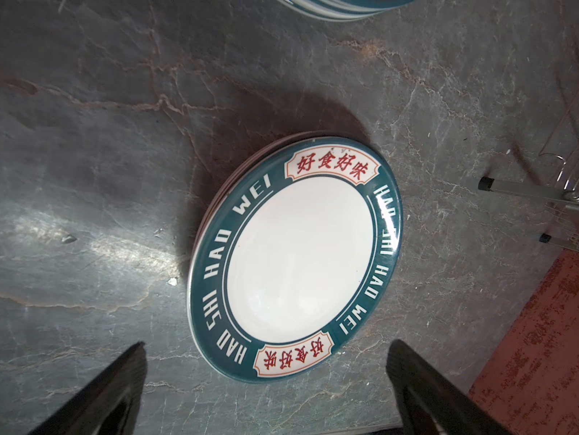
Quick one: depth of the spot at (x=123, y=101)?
roughly 12.1 centimeters
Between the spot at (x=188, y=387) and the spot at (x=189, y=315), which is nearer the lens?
the spot at (x=189, y=315)
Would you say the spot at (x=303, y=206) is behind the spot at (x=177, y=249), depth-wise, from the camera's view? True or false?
true
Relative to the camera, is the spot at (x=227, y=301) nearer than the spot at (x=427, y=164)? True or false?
true
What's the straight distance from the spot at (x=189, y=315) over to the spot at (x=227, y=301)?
roughly 3.0 centimeters
